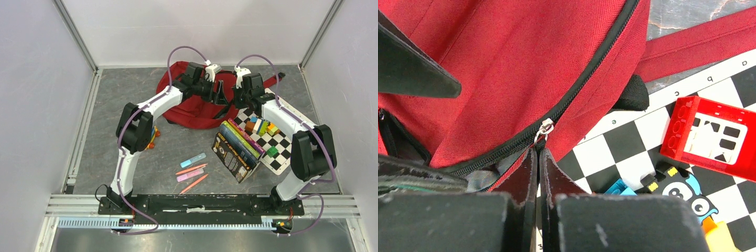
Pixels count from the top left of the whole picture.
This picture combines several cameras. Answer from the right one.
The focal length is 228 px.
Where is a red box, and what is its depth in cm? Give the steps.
Location: (716, 136)
Edges: (712, 169), (730, 105)
Size in pixels = sqrt((730 - 712)**2 + (169 - 105)**2) = 66 px
True size ~ 6.8 cm
Distance from the camera = focal length * true size / size in pixels = 228 * 6.8 / 66 = 23.5 cm
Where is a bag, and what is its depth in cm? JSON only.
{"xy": [504, 63], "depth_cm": 19.6}
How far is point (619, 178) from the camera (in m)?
0.255
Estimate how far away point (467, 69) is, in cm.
23.8
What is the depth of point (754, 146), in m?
0.240
